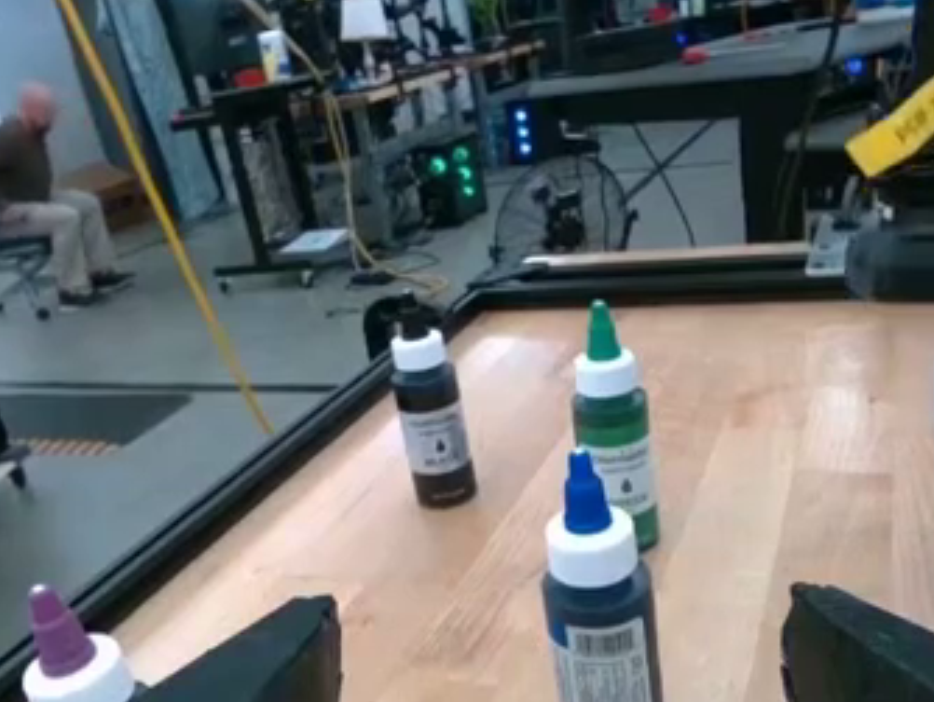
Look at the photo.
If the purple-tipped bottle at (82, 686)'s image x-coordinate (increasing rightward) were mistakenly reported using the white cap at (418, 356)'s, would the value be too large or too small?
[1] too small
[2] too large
2
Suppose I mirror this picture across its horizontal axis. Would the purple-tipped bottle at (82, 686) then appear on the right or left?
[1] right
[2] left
2
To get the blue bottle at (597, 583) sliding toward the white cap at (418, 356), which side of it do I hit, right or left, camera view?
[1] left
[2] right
2
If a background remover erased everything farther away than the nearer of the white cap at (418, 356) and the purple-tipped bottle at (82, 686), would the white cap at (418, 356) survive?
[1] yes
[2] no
2
